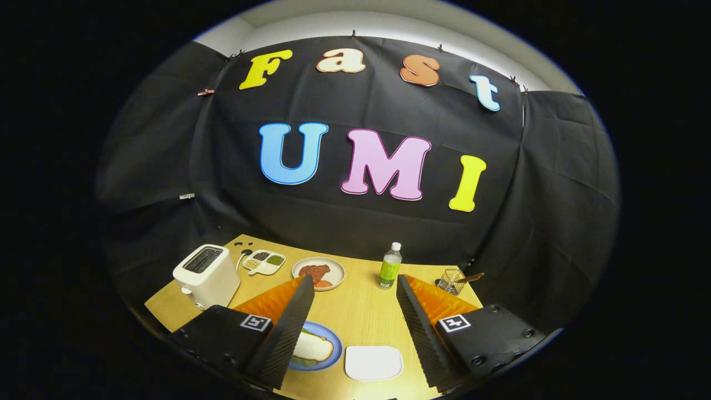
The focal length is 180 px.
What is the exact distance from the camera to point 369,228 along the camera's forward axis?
814 millimetres

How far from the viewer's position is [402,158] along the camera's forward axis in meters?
0.718

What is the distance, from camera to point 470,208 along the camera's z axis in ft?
2.579

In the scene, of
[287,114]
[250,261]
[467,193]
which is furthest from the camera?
[467,193]

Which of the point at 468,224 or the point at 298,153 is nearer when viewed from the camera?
the point at 298,153

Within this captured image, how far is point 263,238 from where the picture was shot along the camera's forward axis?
875 millimetres

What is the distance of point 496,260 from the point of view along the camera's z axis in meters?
0.768

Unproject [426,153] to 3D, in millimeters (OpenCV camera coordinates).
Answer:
(280, -263, 714)

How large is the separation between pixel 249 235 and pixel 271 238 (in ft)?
0.526

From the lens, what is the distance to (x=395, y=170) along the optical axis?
0.733m

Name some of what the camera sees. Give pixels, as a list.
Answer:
- blue plate (334,357)

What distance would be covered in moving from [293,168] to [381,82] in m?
0.606

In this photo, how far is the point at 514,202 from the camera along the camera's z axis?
2.360 ft

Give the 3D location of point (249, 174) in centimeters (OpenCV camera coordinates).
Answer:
(-55.0, -18.5, 77.1)

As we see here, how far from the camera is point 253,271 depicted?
1.844 ft

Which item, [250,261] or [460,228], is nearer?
[250,261]

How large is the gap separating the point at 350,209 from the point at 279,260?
0.397 metres

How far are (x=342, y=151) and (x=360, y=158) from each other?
0.084 metres
